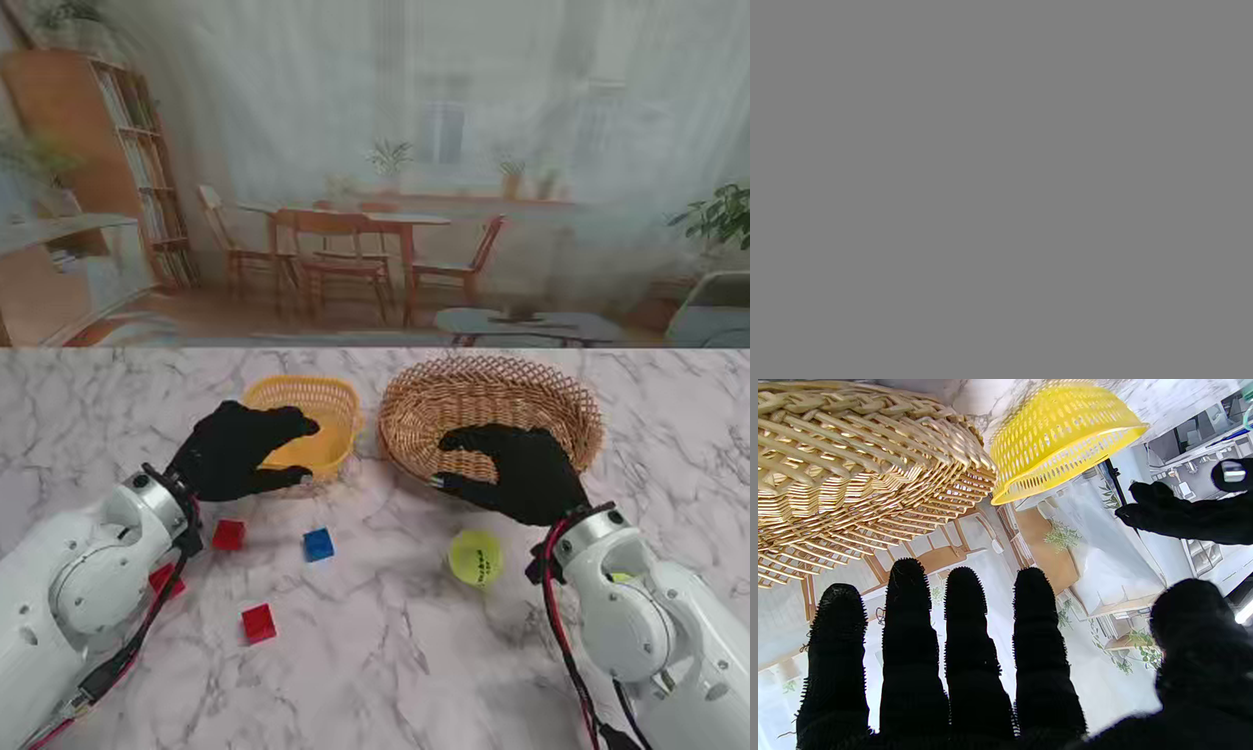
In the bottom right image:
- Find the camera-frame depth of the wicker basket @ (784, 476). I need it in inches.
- Approx. 4.3in
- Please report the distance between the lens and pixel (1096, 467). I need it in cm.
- Approx. 134.8cm
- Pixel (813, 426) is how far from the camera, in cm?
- Approx. 12.3cm
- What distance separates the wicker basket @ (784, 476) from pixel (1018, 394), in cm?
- Approx. 23.0cm
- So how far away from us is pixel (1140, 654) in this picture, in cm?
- Approx. 118.4cm
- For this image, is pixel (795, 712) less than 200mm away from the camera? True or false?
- False
